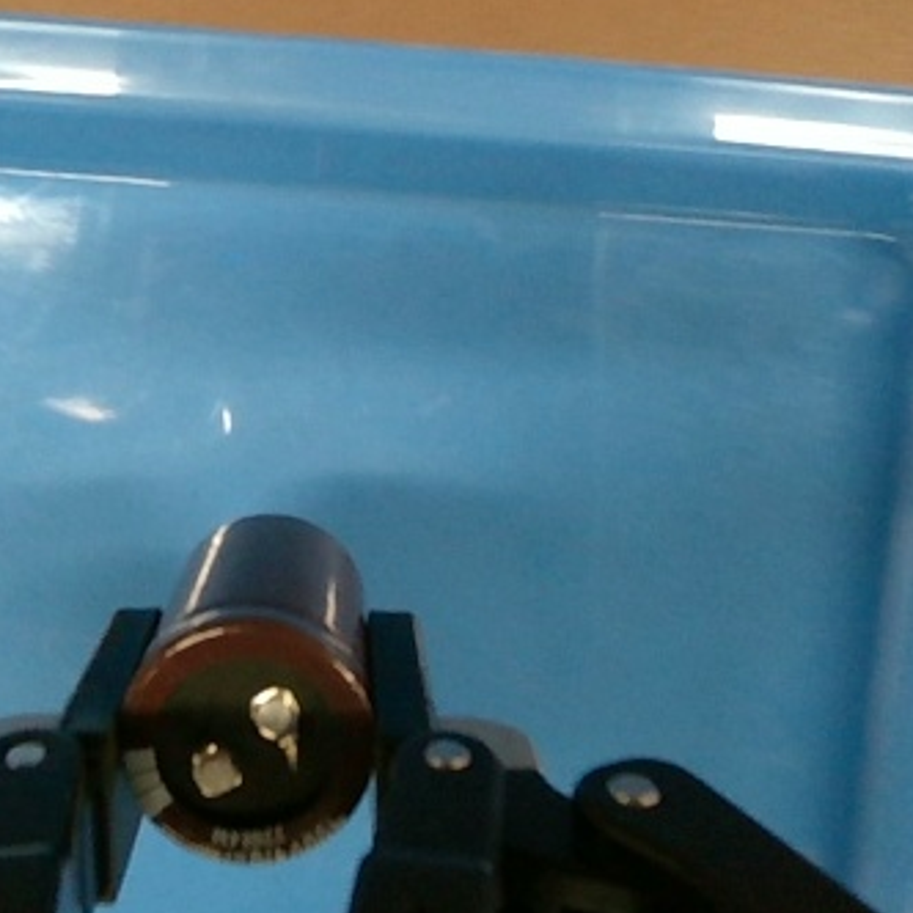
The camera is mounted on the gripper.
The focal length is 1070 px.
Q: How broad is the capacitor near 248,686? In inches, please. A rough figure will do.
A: 1 in.
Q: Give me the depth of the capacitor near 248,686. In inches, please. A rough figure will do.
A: 5 in.
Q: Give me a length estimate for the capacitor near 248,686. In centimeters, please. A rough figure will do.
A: 5 cm.
